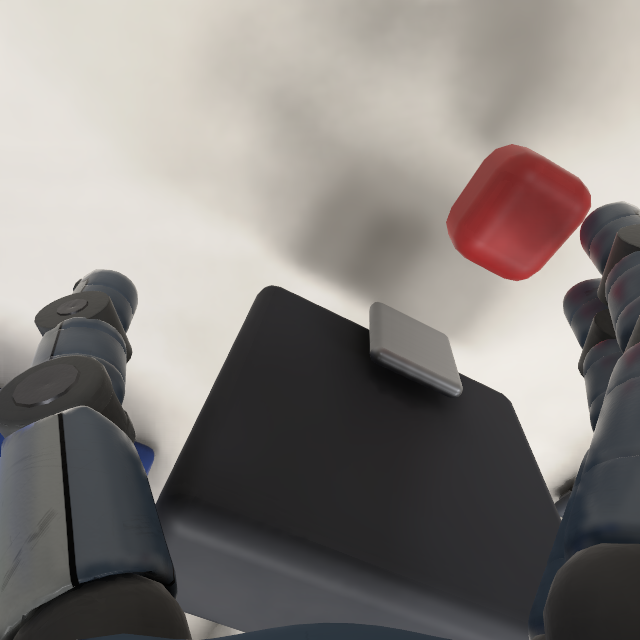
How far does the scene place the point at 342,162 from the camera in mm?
225

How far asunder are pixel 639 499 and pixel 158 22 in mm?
252

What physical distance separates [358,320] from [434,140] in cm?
11.7

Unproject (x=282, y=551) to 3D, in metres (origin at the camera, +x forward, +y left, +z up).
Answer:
(0.099, 0.009, -0.055)

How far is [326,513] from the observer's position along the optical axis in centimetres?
10.9

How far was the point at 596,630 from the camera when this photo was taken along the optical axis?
0.036 metres

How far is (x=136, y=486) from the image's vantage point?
0.218 feet

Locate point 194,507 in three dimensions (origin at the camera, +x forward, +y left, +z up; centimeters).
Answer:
(9.5, 2.9, -4.3)

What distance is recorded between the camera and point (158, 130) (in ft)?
0.741

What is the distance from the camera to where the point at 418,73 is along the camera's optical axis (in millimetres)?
200

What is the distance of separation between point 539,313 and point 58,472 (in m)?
0.267

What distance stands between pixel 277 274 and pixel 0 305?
208mm

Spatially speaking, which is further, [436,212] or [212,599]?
[436,212]

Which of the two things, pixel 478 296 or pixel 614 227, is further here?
pixel 478 296

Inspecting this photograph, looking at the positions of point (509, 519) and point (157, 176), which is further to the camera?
point (157, 176)

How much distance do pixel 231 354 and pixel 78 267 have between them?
0.191 meters

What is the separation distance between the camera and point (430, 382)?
16.3 centimetres

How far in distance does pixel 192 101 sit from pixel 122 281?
136 millimetres

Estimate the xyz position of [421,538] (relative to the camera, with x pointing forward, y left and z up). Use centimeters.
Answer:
(11.7, -2.9, -6.2)

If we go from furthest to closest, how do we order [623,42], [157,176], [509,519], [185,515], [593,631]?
1. [157,176]
2. [623,42]
3. [509,519]
4. [185,515]
5. [593,631]

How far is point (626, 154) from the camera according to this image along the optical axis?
0.687 ft

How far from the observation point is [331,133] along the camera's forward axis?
0.715 feet

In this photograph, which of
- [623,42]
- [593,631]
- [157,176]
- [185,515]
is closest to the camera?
[593,631]
